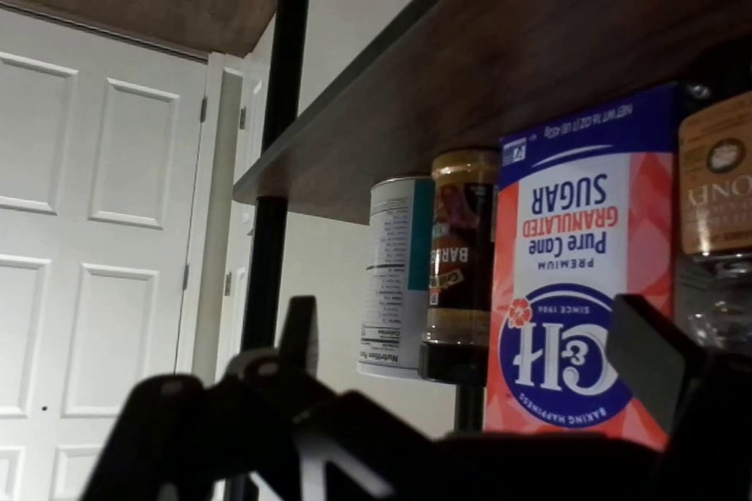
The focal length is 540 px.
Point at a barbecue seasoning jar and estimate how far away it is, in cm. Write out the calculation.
Pixel: (466, 170)
Endpoints: (452, 382), (467, 150)
Size in the image = sqrt((467 - 452)**2 + (382 - 150)**2) = 232 px
Physical size ~ 13.3 cm
Distance = focal length * physical size / size in the image = 540 * 13.3 / 232 = 31.0 cm
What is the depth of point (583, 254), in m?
0.236
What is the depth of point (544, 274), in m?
0.252
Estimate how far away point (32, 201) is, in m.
2.087
